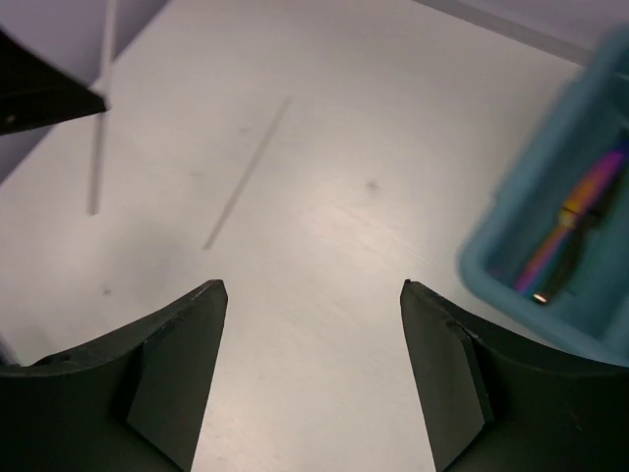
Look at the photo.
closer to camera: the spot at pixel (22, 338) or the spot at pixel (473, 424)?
The spot at pixel (473, 424).
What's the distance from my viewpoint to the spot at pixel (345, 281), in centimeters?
~42.0 centimeters.
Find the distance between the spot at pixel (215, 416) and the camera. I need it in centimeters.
~40.5 centimeters.
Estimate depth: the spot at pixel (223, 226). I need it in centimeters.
~47.5 centimeters.
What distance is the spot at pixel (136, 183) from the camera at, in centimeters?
~52.7 centimeters.
